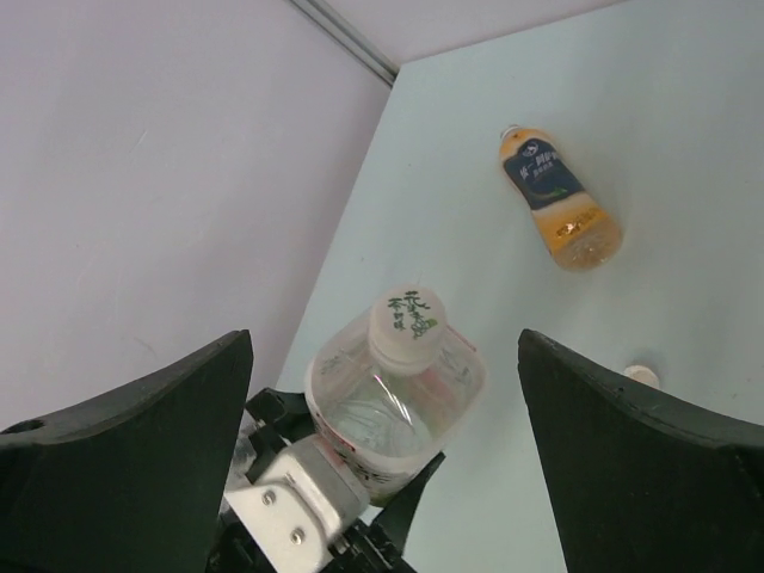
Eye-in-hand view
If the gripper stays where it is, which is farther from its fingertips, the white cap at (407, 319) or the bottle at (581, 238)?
bottle
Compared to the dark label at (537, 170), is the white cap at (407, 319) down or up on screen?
down
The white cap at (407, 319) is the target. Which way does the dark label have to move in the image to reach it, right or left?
left
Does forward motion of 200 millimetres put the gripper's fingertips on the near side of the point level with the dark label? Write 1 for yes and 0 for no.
1
